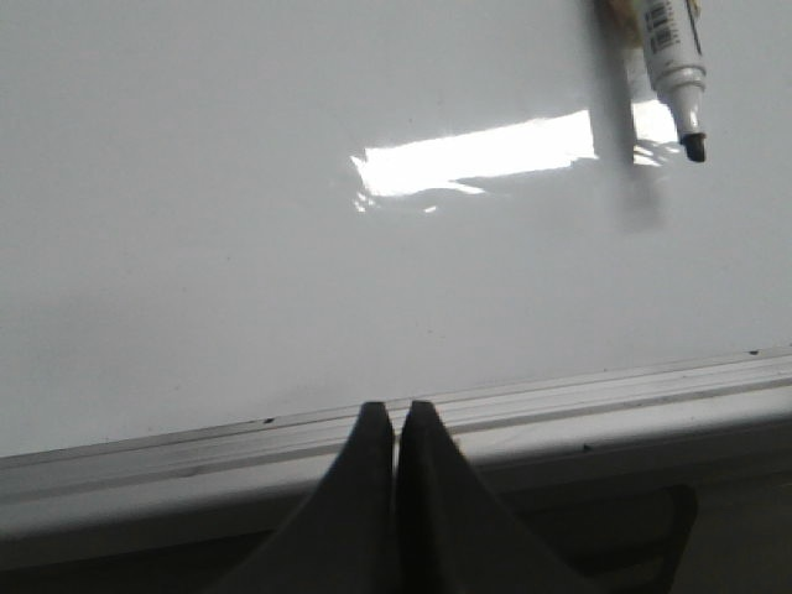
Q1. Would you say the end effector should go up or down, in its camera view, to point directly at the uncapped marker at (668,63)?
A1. Head up to aim at the uncapped marker at (668,63).

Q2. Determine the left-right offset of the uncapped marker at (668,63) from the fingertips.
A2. I'd say 4.0 inches to the right.

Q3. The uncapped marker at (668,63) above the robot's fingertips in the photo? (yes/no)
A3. Yes.

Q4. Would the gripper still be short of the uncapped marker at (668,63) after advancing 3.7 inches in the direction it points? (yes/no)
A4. yes

